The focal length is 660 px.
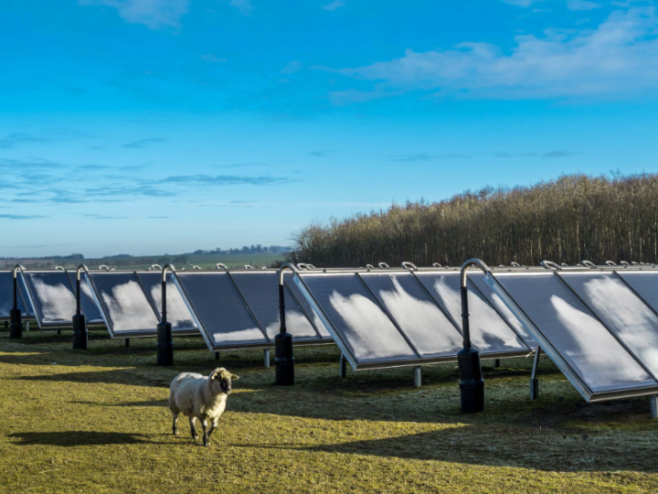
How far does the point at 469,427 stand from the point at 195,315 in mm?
9029

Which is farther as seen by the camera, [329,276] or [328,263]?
[328,263]

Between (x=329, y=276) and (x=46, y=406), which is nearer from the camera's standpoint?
(x=46, y=406)

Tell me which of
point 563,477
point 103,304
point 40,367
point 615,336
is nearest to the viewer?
point 563,477

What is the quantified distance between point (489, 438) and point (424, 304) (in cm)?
595

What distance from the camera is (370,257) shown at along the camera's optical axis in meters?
61.5

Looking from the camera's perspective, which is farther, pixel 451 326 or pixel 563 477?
pixel 451 326

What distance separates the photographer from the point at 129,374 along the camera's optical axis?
51.2 ft

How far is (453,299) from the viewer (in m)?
15.1

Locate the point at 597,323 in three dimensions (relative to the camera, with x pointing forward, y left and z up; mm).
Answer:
(10534, -4331, -1233)

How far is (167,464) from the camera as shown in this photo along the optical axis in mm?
7529

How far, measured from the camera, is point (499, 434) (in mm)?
8769

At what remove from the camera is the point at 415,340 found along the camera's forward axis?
13.0 m

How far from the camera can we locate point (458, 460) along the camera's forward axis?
24.7 ft

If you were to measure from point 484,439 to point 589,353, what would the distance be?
7.83 feet

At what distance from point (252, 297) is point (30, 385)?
245 inches

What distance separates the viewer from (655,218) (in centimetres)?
4021

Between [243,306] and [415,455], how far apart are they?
34.2 feet

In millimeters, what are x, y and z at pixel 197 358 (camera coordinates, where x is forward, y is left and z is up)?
(18842, 3740, -3170)

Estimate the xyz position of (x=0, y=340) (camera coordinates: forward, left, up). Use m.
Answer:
(24.41, 12.07, -3.44)

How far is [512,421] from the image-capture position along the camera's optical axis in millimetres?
9730

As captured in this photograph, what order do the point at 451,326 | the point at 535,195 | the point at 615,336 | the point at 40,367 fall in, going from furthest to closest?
the point at 535,195 → the point at 40,367 → the point at 451,326 → the point at 615,336

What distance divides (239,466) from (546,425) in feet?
14.9
